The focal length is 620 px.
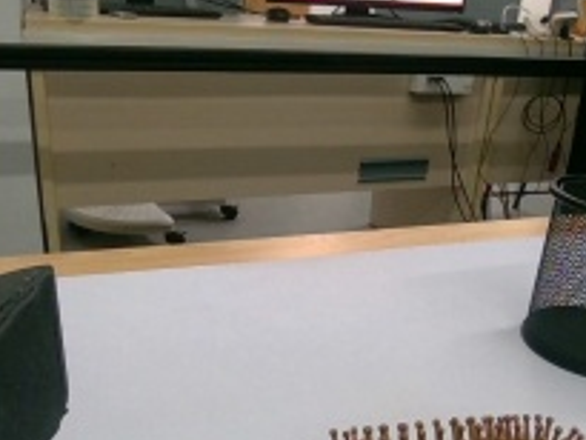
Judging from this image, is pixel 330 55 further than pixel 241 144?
No

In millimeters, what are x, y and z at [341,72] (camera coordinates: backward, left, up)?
(-1225, -94, 285)

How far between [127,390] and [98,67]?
86.9cm

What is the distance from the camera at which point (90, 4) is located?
52.29 inches

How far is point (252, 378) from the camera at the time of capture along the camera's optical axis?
332 millimetres

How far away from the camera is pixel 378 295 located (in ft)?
1.434

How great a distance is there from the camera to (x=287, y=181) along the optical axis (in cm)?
163.1

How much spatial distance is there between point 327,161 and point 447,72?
1.428 ft

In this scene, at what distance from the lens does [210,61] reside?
3.724 ft

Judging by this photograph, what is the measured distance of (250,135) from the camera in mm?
1547

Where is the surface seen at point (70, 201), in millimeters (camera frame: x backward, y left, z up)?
(-1457, 526, 43)

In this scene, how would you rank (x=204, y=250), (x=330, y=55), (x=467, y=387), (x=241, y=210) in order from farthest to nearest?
(x=241, y=210)
(x=330, y=55)
(x=204, y=250)
(x=467, y=387)

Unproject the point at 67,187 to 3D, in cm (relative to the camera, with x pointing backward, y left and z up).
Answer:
(-144.2, 52.7, 7.5)

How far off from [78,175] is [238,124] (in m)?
0.397

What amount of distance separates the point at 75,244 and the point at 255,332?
5.823ft

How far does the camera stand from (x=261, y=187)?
5.294ft

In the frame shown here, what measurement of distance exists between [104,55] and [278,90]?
1.774 feet

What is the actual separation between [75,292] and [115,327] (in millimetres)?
56

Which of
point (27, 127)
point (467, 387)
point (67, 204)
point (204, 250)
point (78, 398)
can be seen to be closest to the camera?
point (78, 398)

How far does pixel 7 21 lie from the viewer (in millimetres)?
1247

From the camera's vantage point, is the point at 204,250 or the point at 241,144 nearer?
the point at 204,250

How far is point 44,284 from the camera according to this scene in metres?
0.087

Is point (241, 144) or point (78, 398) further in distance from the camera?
point (241, 144)
